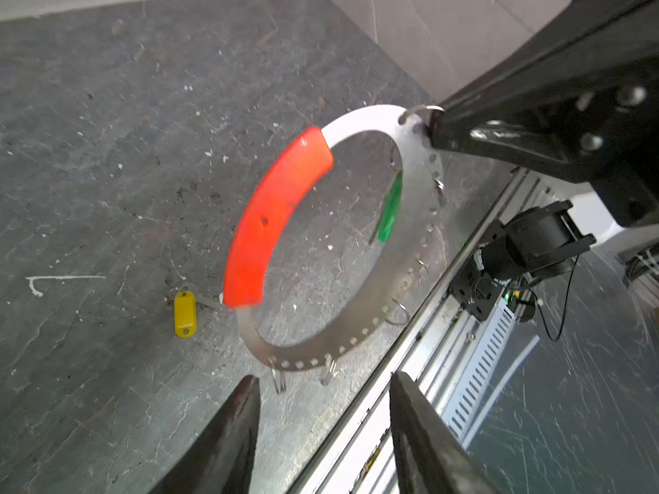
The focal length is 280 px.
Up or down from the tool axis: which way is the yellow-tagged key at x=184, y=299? Down
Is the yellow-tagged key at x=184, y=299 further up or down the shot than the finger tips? Up
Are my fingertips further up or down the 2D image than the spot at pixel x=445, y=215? Down
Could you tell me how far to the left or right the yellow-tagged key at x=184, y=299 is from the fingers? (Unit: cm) Left by 16.1 cm
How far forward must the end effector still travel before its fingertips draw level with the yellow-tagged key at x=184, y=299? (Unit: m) 0.196 m
